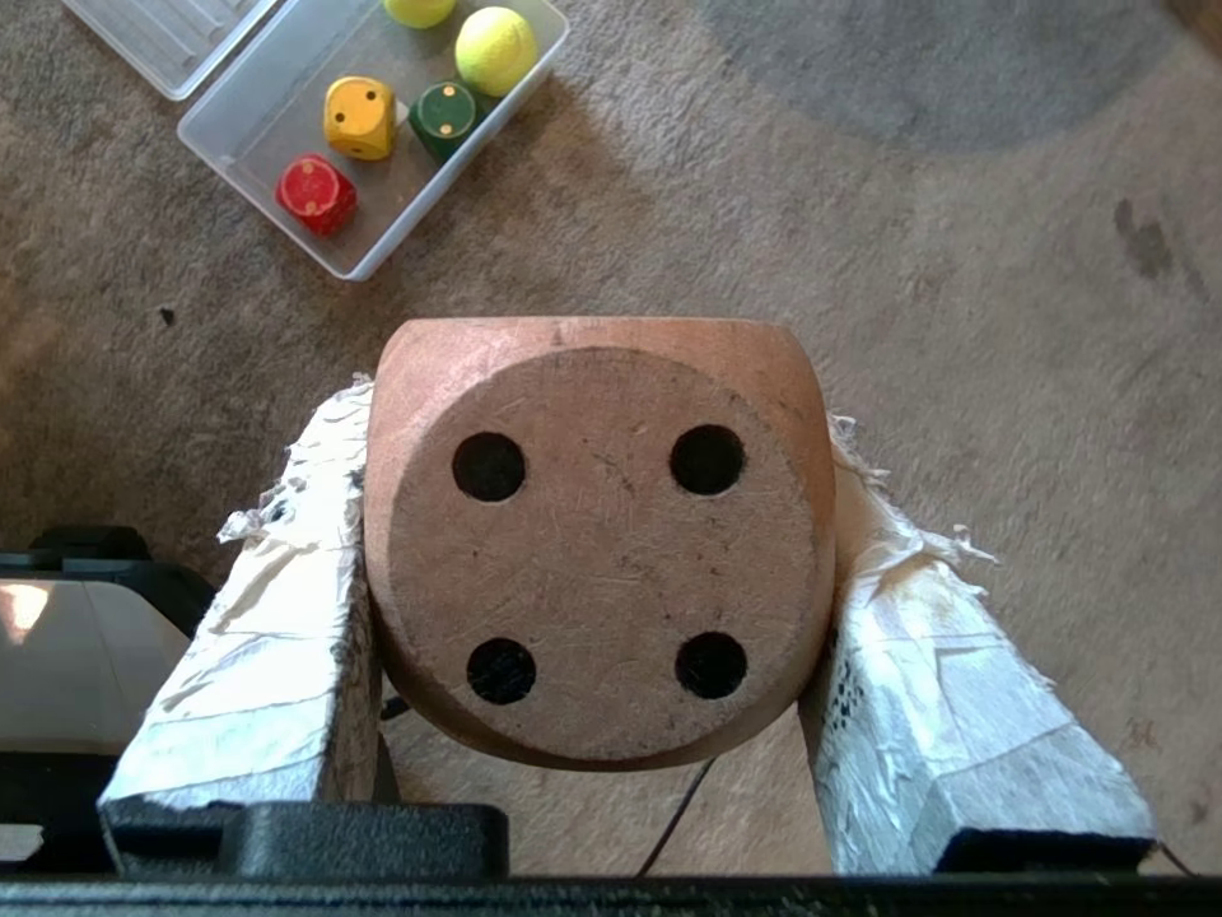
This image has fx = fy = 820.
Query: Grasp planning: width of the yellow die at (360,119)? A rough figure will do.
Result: Approximately 54 mm
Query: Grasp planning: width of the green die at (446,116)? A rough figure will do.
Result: Approximately 53 mm
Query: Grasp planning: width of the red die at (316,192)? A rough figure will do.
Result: Approximately 58 mm
